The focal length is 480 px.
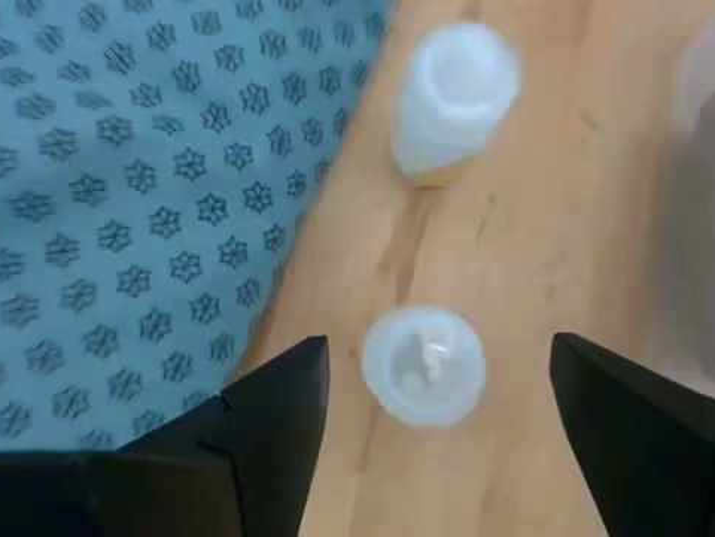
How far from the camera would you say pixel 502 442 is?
185 mm

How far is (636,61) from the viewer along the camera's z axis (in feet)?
0.672

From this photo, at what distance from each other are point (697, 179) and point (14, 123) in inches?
9.02

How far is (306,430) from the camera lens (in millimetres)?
86

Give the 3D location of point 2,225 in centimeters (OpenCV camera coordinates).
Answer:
(-10.1, -1.2, 14.3)

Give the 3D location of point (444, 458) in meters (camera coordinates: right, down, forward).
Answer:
(0.034, 0.074, 0.185)

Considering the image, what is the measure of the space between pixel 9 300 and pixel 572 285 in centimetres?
19.4

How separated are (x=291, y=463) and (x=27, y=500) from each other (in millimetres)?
47

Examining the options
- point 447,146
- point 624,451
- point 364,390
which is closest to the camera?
point 624,451

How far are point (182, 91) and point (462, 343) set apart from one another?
0.121 m

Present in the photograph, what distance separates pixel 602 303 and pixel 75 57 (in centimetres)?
21.0

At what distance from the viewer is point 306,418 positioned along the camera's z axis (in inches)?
3.37

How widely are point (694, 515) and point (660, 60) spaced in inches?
8.40

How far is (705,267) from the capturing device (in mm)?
160

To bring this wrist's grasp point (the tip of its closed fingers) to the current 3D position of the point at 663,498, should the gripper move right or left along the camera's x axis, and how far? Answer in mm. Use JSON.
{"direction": "right", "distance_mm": 25}

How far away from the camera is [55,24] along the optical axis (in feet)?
0.529

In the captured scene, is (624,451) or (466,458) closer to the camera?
(624,451)

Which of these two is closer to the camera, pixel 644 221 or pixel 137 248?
pixel 137 248

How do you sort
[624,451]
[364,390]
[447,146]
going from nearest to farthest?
[624,451], [447,146], [364,390]

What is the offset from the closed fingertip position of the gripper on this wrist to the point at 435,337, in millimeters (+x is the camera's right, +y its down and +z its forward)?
(3, -1, 19)

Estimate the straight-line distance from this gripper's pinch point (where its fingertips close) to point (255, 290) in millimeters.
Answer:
83

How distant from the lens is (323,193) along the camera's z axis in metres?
0.196

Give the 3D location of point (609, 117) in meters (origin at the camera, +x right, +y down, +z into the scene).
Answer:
(0.110, -0.066, 0.201)

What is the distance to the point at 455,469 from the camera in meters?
0.184

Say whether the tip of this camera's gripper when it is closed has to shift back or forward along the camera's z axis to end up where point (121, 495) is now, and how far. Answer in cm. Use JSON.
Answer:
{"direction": "back", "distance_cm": 6.8}

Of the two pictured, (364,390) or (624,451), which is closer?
(624,451)

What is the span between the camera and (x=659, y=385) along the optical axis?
0.239ft
